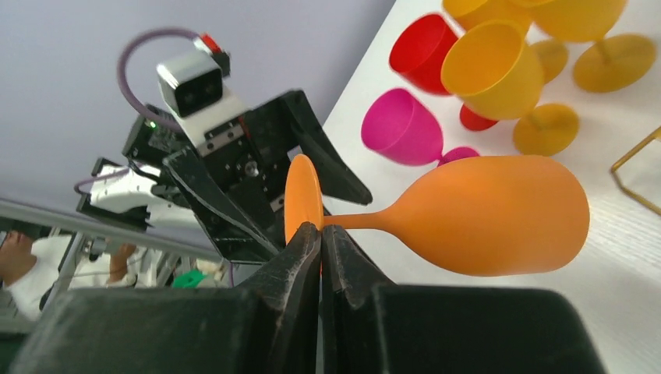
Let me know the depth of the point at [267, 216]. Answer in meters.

0.305 m

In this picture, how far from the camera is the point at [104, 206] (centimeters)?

51.6 cm

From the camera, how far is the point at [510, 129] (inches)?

17.8 in

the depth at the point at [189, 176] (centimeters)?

25.2 cm

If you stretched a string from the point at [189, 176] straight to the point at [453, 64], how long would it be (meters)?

0.290 m

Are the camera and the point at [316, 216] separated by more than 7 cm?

yes

